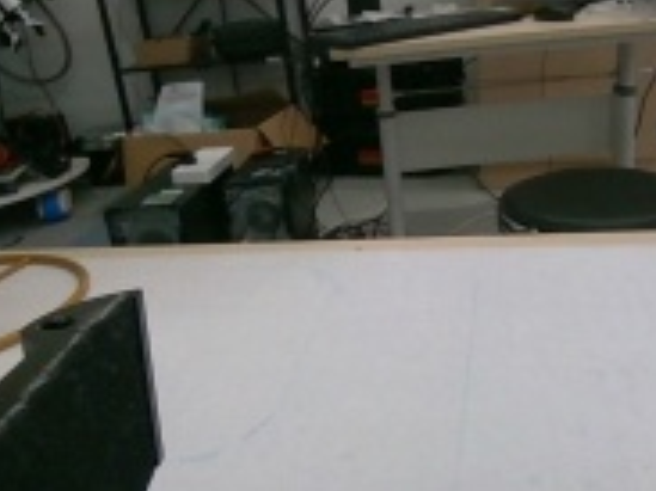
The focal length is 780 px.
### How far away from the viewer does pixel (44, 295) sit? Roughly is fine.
roughly 44 centimeters

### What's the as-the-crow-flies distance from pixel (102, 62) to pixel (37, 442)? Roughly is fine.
roughly 355 centimeters

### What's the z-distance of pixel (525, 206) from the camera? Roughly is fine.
roughly 117 centimeters

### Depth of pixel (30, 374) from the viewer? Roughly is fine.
roughly 8 centimeters

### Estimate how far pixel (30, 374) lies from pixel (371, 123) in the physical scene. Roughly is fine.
roughly 287 centimeters

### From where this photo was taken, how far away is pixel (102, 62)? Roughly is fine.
roughly 341 centimeters

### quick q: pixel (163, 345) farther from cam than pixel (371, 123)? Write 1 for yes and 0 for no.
0

